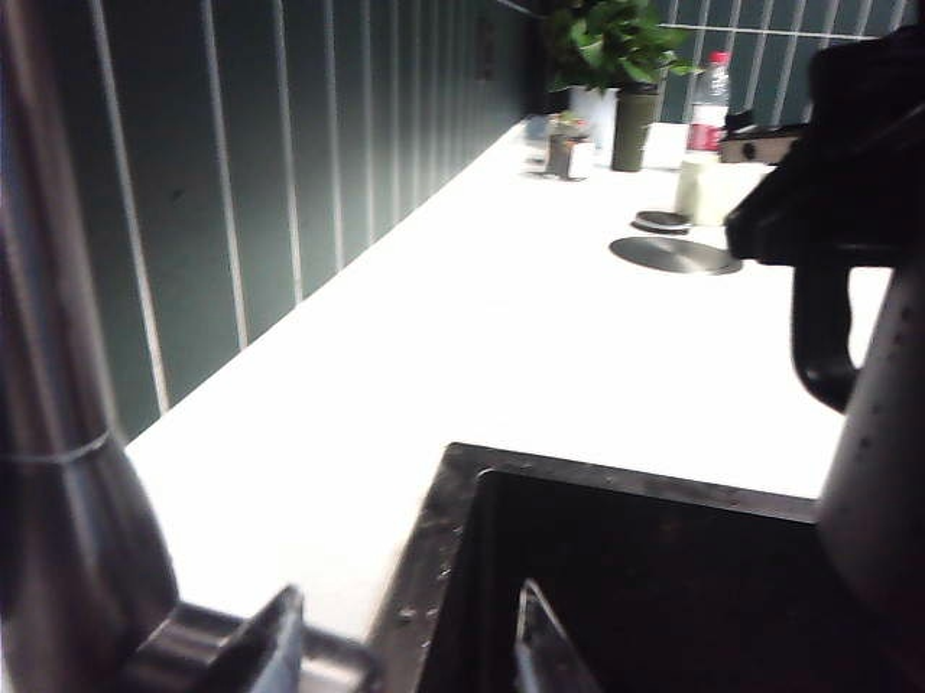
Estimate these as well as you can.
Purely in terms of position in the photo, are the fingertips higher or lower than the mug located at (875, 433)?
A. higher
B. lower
B
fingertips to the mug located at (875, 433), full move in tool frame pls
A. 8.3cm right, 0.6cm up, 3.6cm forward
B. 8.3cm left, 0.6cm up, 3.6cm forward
A
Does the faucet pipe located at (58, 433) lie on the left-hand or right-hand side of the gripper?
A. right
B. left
B
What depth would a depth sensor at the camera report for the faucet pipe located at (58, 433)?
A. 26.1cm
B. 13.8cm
B
